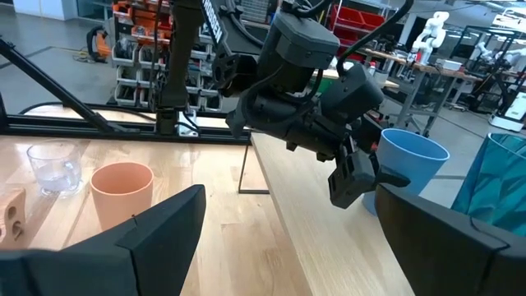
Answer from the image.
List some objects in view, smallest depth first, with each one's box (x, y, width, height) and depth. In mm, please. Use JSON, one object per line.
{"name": "wooden board", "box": [252, 133, 161, 163], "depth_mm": 290}
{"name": "wooden block with holes", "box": [0, 189, 25, 60], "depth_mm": 367}
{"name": "orange plastic cup", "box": [90, 162, 64, 69], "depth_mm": 386}
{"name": "clear glass cup", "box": [27, 140, 54, 54], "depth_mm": 435}
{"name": "wooden board", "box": [0, 136, 311, 160], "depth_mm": 451}
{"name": "red storage bin", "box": [334, 28, 25, 14], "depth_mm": 4698}
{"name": "red storage bin", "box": [361, 12, 24, 18], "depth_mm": 4709}
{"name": "red storage bin", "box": [330, 5, 35, 24], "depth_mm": 4711}

